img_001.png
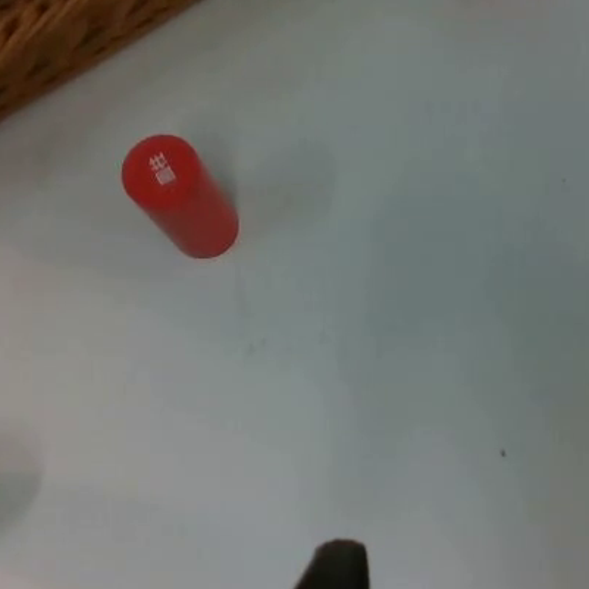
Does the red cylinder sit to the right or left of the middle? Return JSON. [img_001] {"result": "left"}
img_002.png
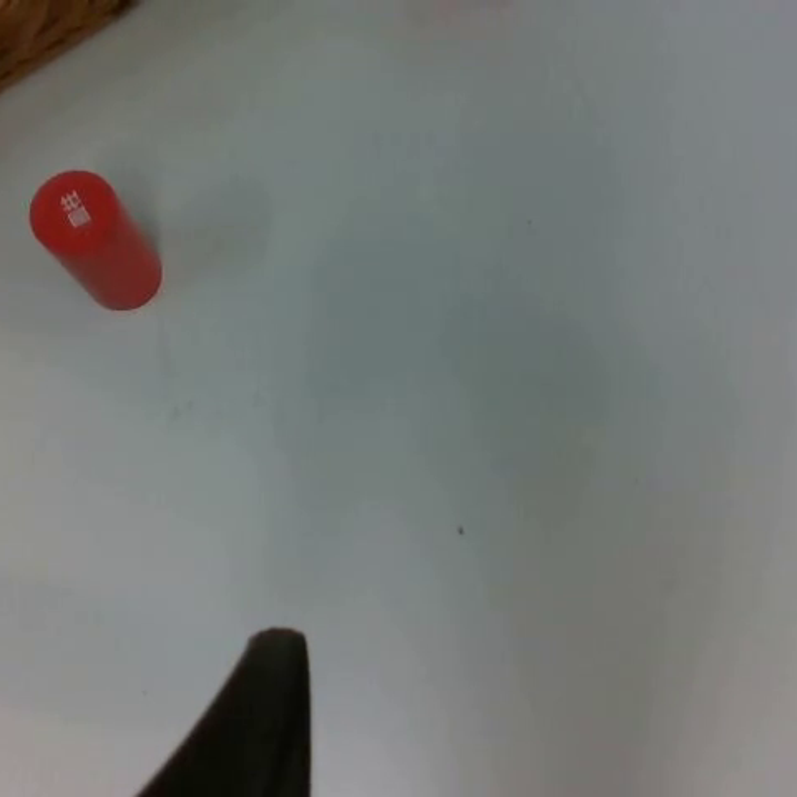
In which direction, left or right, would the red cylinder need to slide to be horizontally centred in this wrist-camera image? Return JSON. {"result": "right"}
